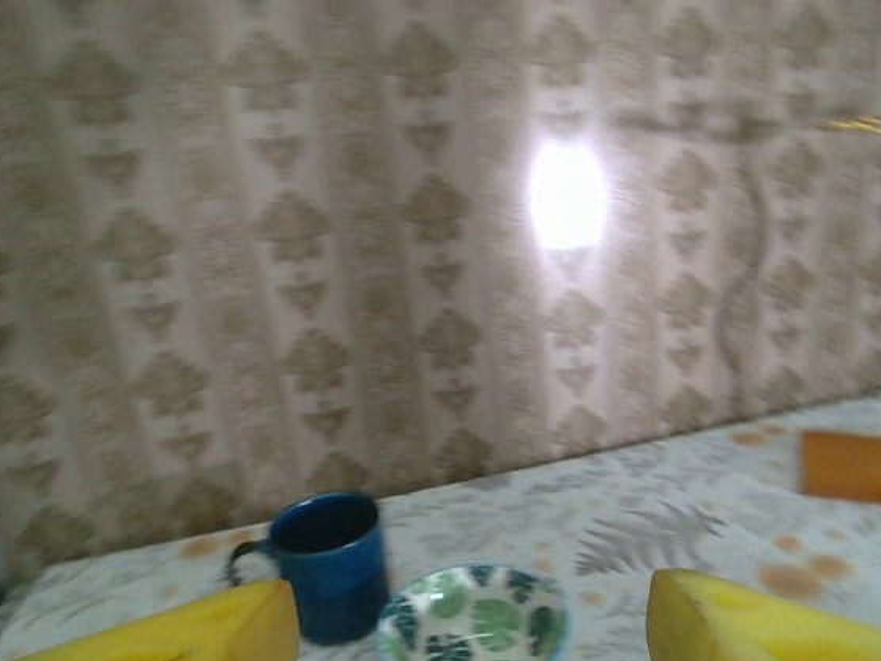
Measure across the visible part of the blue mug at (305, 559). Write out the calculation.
Physical size ≈ 10.8 cm
Edges: (300, 502), (314, 643)
Size in the image = √((314 − 300)² + (643 − 502)²) = 142 px
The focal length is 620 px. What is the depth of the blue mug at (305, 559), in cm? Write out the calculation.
Depth = focal length × physical size / size in the image = 620 × 10.8 / 142 = 47.2 cm
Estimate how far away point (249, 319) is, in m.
0.601
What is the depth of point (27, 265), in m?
0.539
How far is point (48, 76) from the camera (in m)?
0.501
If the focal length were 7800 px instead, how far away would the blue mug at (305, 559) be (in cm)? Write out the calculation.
Depth = focal length × physical size / size in the image = 7800 × 10.8 / 142 = 593.2 cm
